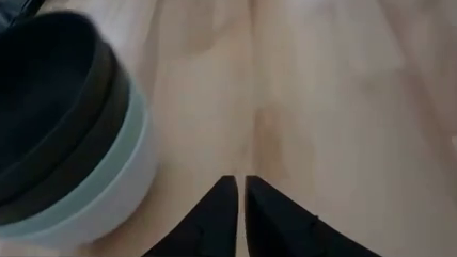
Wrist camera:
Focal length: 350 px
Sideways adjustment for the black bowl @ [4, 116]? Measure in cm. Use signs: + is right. -17.4
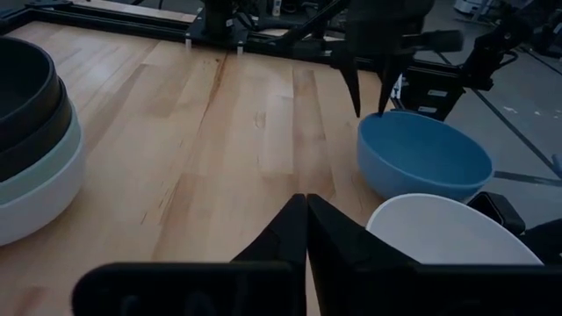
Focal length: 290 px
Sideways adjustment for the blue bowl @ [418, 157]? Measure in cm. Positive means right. +17.2
